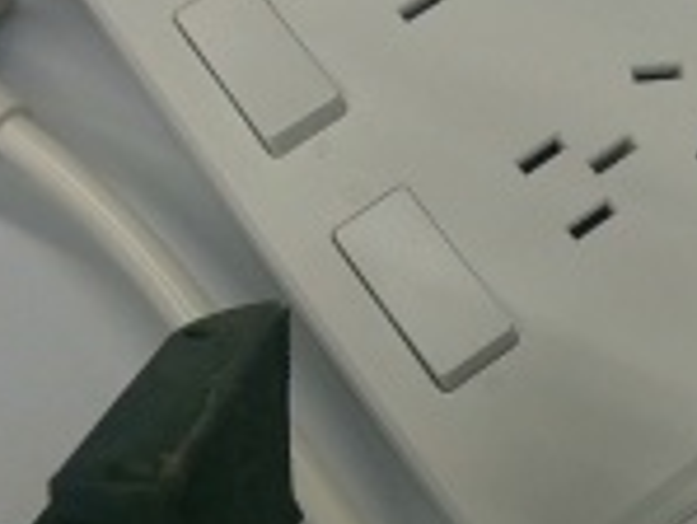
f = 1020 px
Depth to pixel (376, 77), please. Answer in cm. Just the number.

15.9

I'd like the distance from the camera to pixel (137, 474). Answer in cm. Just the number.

7.0

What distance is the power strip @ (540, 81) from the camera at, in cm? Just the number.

15.7

